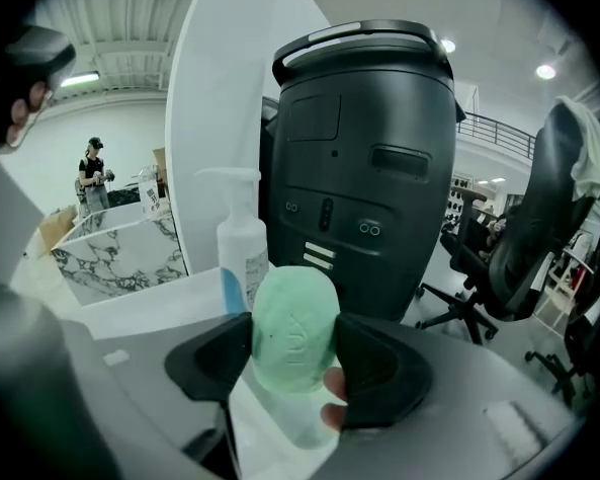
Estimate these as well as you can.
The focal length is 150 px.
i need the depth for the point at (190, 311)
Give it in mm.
153mm
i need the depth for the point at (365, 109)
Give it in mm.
252mm
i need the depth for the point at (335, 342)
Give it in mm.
88mm
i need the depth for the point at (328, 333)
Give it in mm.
86mm
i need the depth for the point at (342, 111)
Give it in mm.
279mm
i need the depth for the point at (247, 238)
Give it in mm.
121mm
